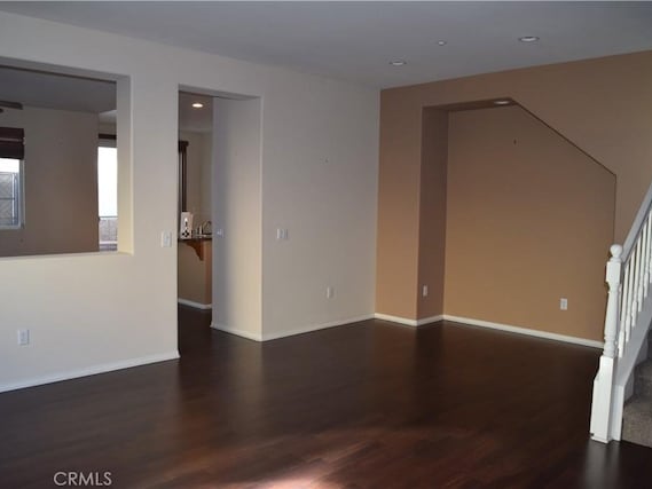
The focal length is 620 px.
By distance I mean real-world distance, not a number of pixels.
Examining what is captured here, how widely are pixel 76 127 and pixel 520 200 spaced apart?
19.1ft

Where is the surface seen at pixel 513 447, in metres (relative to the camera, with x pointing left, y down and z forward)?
(-1.06, 1.14, 3.51)

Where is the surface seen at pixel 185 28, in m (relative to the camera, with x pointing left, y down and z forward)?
(1.00, -1.54, 4.39)

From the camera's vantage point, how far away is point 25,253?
802 cm

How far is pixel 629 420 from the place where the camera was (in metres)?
3.62

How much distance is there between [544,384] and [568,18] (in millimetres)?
2590

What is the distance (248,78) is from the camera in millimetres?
5535

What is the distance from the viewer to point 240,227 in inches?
235

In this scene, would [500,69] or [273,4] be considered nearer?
[273,4]

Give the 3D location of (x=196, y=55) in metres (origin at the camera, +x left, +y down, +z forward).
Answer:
(1.07, -1.57, 5.11)

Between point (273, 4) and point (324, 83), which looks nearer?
point (273, 4)

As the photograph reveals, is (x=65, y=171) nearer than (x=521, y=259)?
No

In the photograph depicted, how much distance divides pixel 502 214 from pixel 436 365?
7.12ft

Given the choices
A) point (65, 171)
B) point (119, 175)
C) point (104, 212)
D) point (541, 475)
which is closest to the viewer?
point (541, 475)

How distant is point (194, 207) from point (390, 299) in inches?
180

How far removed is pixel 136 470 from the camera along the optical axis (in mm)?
3108

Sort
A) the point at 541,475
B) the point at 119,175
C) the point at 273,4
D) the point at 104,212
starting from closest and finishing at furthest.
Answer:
1. the point at 541,475
2. the point at 273,4
3. the point at 119,175
4. the point at 104,212

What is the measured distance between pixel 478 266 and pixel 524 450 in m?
3.48

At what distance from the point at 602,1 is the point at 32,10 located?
3.55m

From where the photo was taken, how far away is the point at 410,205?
6618 mm

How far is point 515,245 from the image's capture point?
6.50 metres

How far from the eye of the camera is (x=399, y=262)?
6.77m

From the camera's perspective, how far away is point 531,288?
6.40 meters
